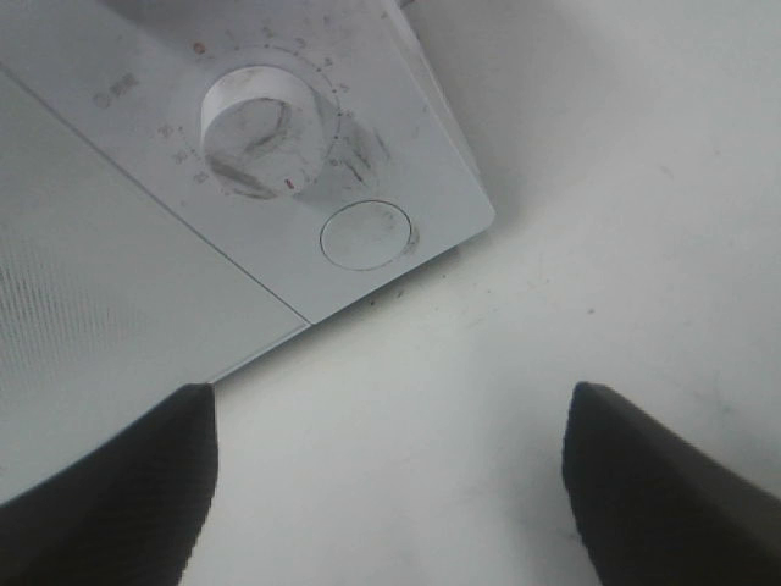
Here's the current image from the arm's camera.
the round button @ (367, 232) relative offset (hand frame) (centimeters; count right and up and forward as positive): -1, 0, 12
